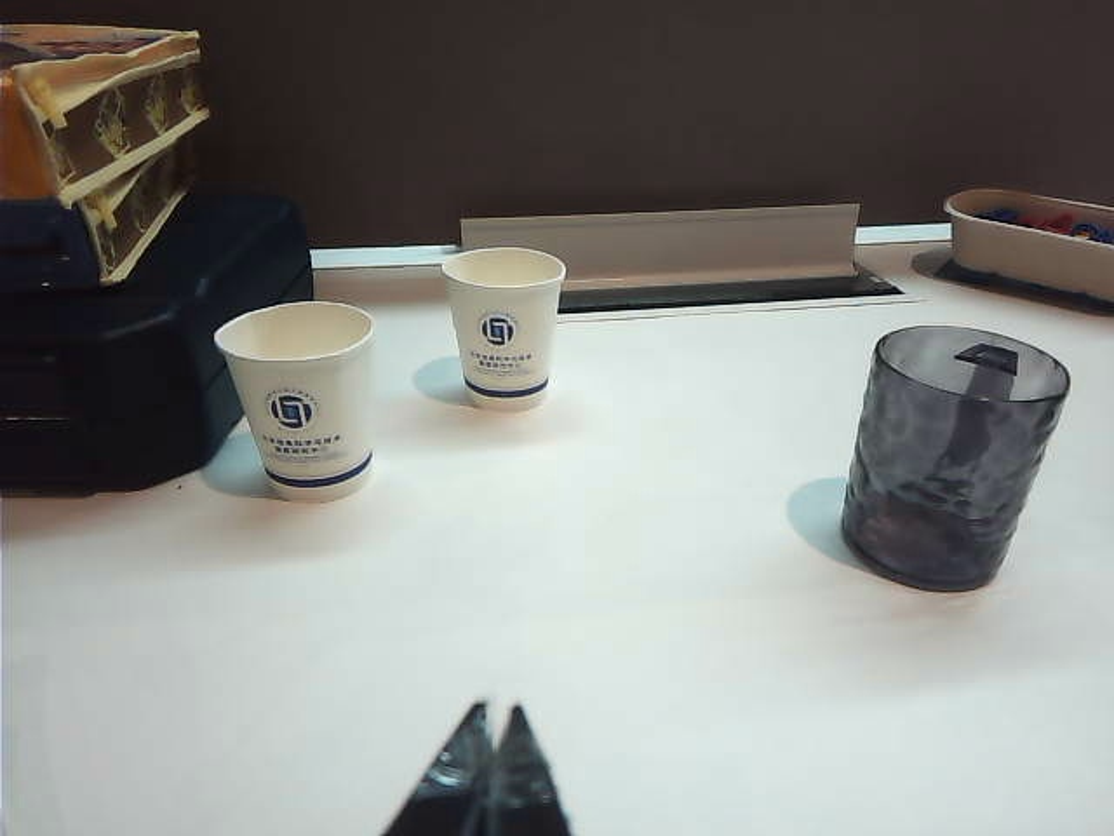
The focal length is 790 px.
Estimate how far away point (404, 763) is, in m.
0.28
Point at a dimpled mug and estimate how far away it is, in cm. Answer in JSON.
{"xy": [952, 458], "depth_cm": 32.6}
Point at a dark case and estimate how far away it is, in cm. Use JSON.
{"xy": [122, 331], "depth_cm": 38.4}
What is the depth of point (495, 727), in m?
0.29
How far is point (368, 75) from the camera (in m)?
0.64
